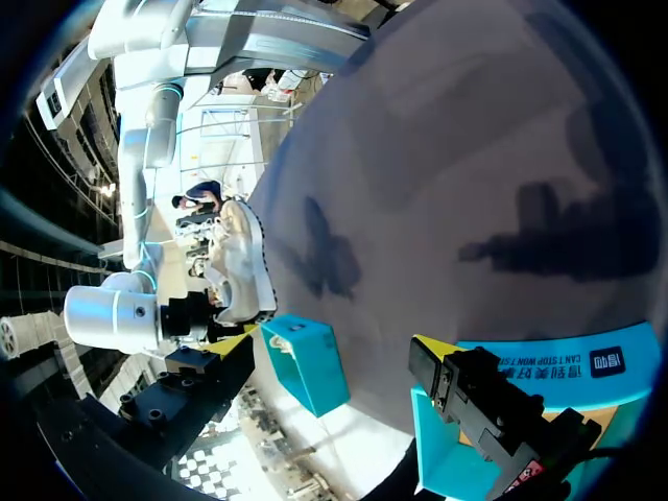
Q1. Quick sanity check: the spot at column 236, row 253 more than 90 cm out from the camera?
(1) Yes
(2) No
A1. (2)

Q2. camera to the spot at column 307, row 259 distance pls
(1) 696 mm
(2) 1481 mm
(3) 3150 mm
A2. (1)

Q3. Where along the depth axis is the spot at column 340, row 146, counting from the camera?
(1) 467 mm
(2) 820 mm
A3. (1)

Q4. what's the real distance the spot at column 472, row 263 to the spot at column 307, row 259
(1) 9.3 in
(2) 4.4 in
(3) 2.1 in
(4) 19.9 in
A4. (4)

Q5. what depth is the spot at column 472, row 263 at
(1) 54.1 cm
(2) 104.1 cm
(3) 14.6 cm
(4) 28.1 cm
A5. (4)

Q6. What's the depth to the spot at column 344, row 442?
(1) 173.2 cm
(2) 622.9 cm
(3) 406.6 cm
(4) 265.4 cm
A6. (4)

